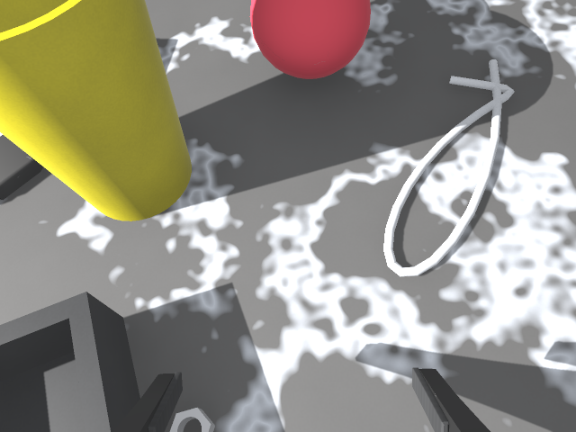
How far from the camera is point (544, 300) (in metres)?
0.169

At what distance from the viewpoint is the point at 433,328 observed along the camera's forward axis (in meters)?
0.168

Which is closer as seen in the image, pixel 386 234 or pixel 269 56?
pixel 386 234

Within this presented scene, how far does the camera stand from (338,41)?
0.648ft

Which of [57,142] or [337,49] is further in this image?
[337,49]

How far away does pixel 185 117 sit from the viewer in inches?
9.02

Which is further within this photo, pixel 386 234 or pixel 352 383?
pixel 386 234

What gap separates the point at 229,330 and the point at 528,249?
12.2cm

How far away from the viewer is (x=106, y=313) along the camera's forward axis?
16.4 cm

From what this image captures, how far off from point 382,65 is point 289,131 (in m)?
0.063

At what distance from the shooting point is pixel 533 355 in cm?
16.0

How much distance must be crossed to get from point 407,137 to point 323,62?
0.170 ft

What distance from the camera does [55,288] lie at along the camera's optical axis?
0.189m

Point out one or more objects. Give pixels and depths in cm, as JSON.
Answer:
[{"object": "plug", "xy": [14, 167], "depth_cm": 21.1}, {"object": "ball", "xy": [310, 33], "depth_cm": 19.3}, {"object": "nut", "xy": [189, 416], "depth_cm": 15.4}, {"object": "cup", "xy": [93, 102], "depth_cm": 13.4}]

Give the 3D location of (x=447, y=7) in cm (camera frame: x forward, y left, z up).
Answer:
(25.1, -8.9, 11.6)

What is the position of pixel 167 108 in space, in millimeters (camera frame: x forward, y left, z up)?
(169, 45, 40)

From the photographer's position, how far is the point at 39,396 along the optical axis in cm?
16.6

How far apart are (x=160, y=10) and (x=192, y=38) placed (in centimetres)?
3.5
